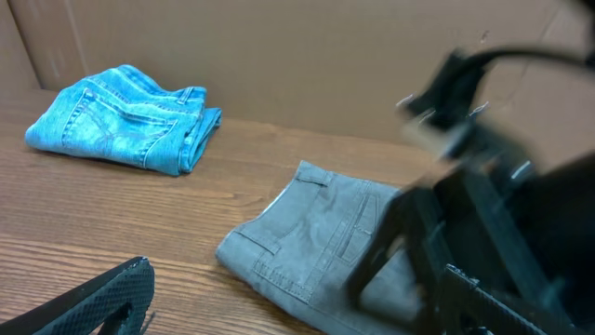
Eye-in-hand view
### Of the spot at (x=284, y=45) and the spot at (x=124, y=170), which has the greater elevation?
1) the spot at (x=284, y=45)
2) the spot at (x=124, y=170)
1

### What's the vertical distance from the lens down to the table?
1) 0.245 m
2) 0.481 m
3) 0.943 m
1

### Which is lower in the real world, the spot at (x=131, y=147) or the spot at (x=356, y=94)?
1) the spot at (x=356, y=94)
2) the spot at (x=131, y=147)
2

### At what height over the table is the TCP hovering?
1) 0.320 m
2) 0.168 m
2

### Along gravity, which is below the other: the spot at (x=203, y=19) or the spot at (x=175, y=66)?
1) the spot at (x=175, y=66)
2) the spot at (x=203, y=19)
1

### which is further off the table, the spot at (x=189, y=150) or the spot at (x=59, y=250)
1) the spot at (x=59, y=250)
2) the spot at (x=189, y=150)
2

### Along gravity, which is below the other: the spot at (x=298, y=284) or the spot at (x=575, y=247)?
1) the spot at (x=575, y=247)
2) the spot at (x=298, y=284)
2

